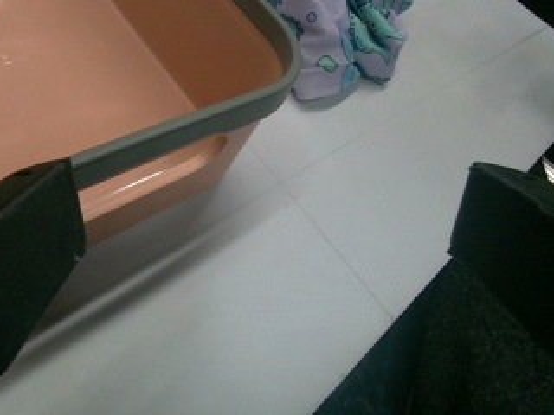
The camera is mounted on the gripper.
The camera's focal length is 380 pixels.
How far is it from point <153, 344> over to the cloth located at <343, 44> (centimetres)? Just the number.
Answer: 23.1
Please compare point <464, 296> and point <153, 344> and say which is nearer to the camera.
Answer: point <153, 344>
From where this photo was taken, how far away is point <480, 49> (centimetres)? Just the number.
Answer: 45.3
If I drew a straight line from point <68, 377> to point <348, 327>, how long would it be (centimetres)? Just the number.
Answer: 14.2
